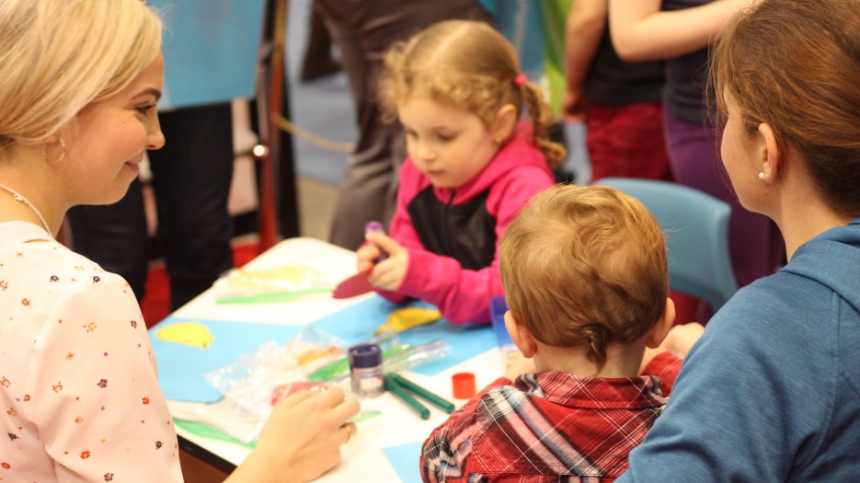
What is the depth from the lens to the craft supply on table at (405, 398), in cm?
143.9
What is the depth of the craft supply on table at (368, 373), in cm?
147.8
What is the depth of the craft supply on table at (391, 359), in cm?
157.8
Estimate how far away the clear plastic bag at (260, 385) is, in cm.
153.4
